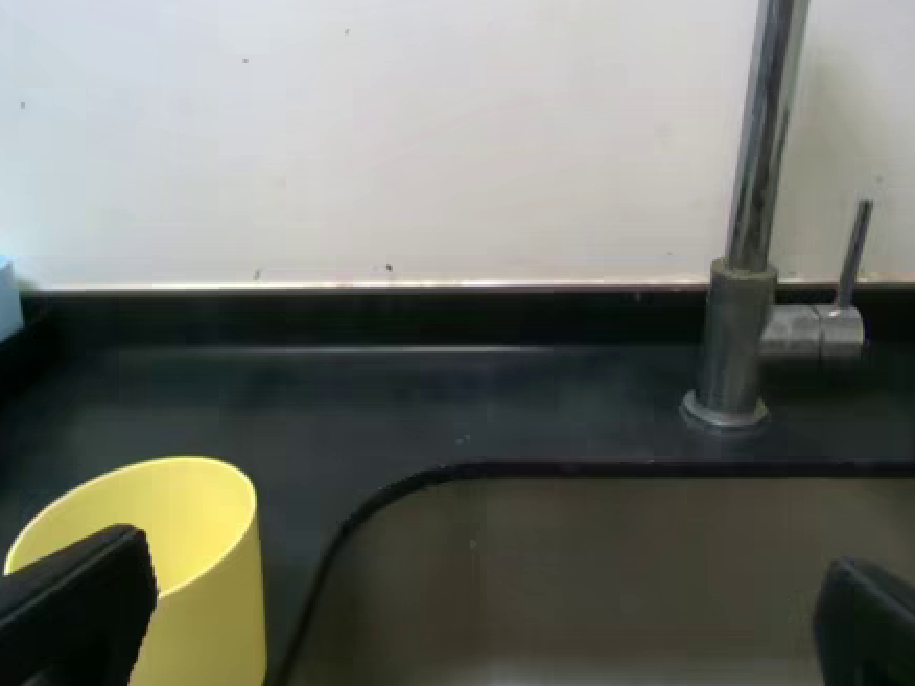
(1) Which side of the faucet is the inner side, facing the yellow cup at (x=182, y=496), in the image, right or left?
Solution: left
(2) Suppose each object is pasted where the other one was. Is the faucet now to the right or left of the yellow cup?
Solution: left
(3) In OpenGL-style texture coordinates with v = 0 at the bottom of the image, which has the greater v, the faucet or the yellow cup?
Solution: the faucet
